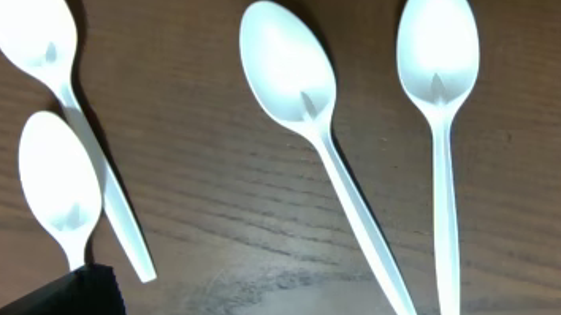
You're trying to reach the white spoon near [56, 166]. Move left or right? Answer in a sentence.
It's left for the white spoon near [56, 166].

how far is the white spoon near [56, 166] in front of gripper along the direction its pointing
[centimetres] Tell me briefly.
Approx. 12.9 centimeters.

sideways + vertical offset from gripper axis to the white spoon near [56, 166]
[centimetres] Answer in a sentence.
Move 13.7 centimeters left and 5.4 centimeters down.

